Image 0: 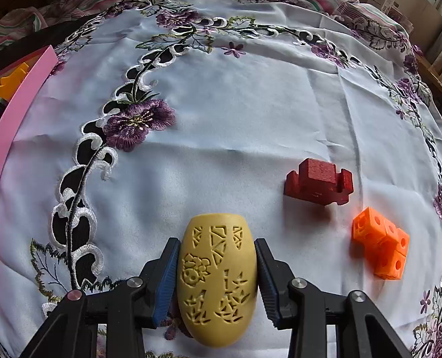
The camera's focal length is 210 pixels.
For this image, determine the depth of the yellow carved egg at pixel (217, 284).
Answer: 8.7 centimeters
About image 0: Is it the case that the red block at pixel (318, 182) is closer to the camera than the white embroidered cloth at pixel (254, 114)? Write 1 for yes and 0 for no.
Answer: 1
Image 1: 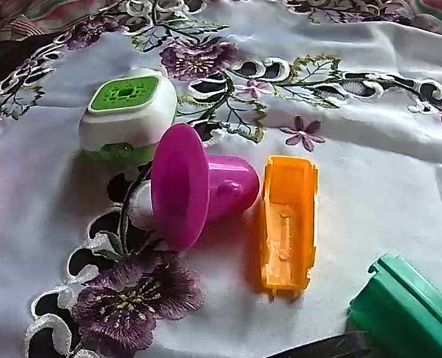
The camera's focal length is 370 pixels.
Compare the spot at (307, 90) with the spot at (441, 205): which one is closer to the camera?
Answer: the spot at (441, 205)
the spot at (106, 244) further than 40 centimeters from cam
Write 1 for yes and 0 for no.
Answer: 0
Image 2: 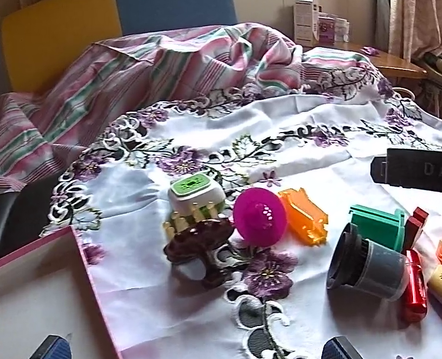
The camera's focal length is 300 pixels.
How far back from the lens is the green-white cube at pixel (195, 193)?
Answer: 28.7 centimeters
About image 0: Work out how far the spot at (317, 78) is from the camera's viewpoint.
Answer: 20.4 centimeters
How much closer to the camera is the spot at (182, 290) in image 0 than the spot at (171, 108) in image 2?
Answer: 44.5 centimeters
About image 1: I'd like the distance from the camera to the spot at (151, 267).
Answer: 16.4 centimeters
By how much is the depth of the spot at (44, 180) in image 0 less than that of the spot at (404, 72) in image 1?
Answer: 16.8 centimeters
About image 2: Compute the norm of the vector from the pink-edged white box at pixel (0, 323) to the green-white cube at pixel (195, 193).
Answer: 22.9 centimeters
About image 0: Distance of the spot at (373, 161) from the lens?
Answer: 16.5 centimeters
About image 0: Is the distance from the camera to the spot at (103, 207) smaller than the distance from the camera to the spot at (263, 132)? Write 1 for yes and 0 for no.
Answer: 1
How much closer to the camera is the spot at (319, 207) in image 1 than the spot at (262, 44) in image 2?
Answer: 46.8 centimeters
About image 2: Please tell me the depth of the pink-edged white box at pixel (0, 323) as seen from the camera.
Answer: 20.2 centimeters
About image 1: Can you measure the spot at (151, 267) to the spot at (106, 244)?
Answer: 2.9 centimeters
